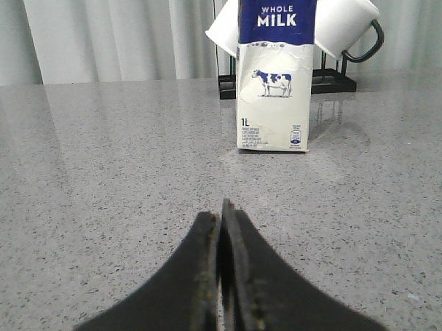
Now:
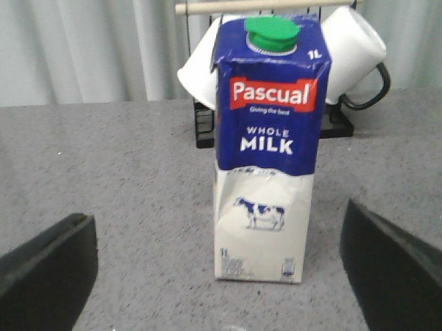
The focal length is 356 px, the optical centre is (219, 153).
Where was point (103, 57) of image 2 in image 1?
[142, 40]
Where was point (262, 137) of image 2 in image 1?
[273, 15]
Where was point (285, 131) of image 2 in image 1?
[290, 6]
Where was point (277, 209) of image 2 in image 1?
[286, 76]
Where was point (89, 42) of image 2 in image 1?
[132, 27]
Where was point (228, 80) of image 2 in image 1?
out of view
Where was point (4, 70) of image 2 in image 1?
[60, 51]
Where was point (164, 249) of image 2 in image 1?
[195, 142]
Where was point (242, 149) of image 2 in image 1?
[258, 25]
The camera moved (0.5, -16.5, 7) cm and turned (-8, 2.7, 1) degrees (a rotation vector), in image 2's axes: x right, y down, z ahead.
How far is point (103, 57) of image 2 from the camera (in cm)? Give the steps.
Match in image 1: (142, 40)
Lens distortion: small
Corrected for the turn = (142, 40) rotated by (8, -2.7, -1) degrees = (117, -18)
Shift in y = -18 - 57 = -75 px
Pixels from centre = -18 - 153 = -171 px
Depth = (focal length · move down - pixels from centre · move ahead) / shift = (356 · (-16.5) - (-171) · 7) / (-75) = (-5874 - (-1197)) / (-75) = -4677 / (-75) = 62.4 cm
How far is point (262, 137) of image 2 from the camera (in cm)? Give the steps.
Match in image 1: (273, 15)
Lens distortion: small
Corrected for the turn = (273, 15) rotated by (8, -2.7, -1) degrees = (256, -46)
Shift in y = -46 - 137 = -183 px
Pixels from centre = -46 - 153 = -199 px
Depth = (focal length · move down - pixels from centre · move ahead) / shift = (356 · (-16.5) - (-199) · 7) / (-183) = (-5874 - (-1393)) / (-183) = -4481 / (-183) = 24.5 cm
